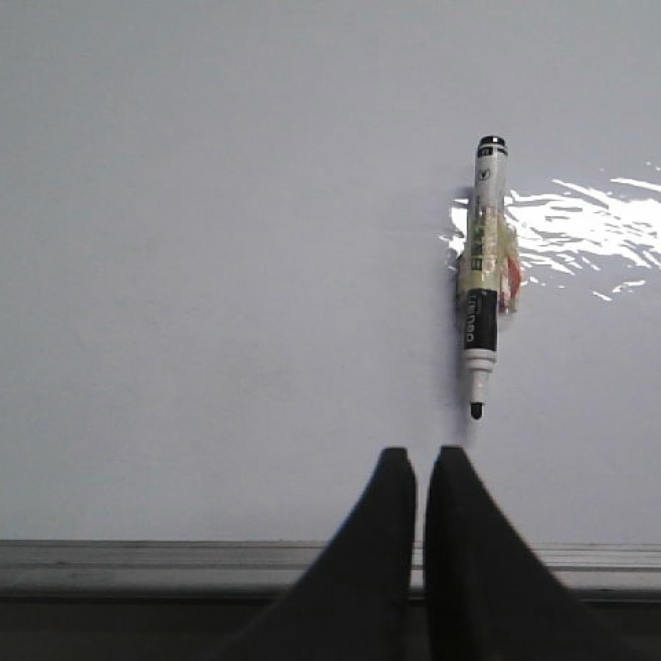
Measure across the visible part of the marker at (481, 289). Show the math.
Physical size ~ 13.5 cm
Endpoints: (474, 417), (490, 137)
Size in pixels = sqrt((490 - 474)**2 + (417 - 137)**2) = 280 px
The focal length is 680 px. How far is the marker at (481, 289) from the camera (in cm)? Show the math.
Distance = focal length * physical size / size in pixels = 680 * 13.5 / 280 = 32.8 cm
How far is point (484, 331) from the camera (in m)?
0.299
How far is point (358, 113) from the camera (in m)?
0.367
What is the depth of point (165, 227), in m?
0.335
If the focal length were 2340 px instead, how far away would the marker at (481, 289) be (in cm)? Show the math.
Distance = focal length * physical size / size in pixels = 2340 * 13.5 / 280 = 112.8 cm
